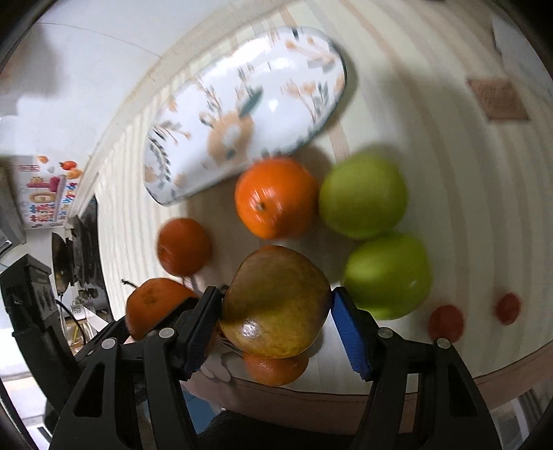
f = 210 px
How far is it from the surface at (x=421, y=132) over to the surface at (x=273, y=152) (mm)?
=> 125
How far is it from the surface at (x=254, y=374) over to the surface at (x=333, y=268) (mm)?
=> 111
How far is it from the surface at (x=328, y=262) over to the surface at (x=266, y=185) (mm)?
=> 82
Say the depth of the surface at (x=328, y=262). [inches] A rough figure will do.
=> 7
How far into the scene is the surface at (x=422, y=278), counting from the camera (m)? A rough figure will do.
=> 0.10
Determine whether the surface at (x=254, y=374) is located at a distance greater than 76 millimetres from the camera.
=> yes
